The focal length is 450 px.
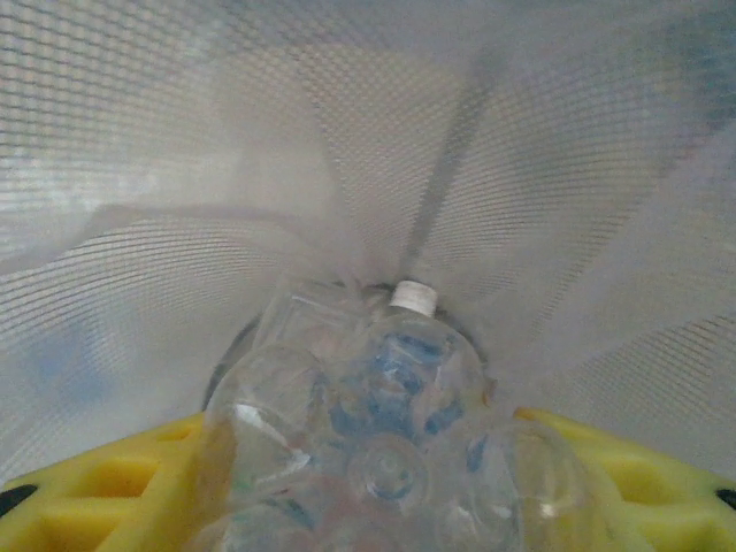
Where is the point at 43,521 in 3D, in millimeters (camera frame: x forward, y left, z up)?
(59, 42, -32)

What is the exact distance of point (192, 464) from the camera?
73mm

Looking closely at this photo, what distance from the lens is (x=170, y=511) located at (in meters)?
0.065

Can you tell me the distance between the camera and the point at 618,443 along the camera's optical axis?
78 mm

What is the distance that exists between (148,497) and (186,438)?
1.8 centimetres

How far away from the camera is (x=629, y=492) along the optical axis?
7.2 centimetres

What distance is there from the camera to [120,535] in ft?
0.178

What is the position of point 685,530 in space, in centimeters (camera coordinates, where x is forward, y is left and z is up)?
(5.9, -4.2, -3.3)

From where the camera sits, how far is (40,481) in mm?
65

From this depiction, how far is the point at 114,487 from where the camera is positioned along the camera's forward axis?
0.240 ft

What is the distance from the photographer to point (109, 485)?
0.239 ft

